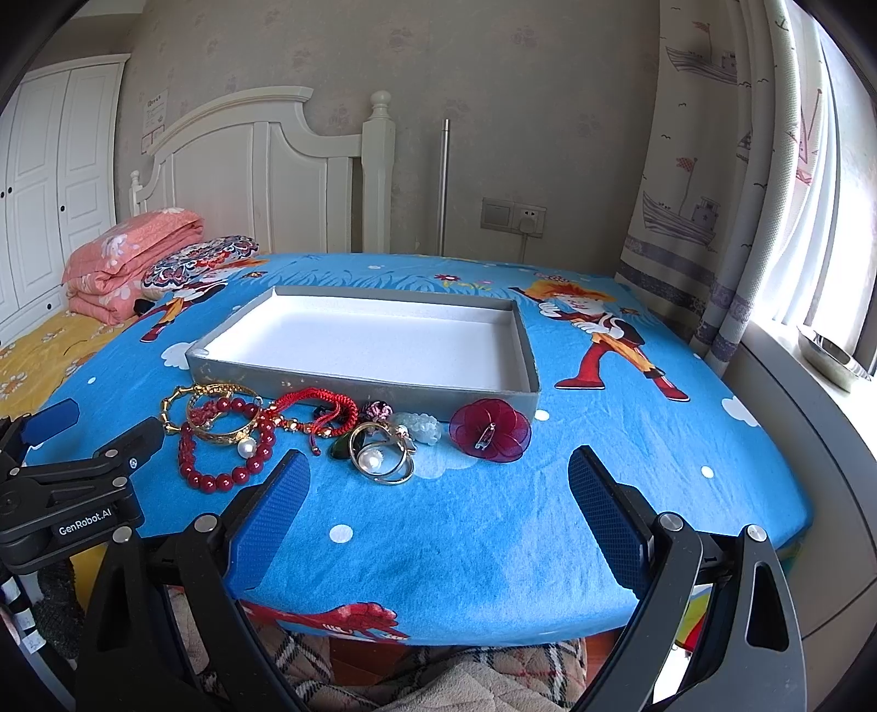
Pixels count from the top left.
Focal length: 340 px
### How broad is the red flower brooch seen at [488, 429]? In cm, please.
Roughly 4.9 cm

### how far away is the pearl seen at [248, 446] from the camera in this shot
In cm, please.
Roughly 18.6 cm

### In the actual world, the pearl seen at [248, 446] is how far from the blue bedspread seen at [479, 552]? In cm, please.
Roughly 15.3 cm

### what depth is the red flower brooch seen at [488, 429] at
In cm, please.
Roughly 19.3 cm

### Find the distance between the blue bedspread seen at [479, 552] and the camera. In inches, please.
Roughly 5.9 in

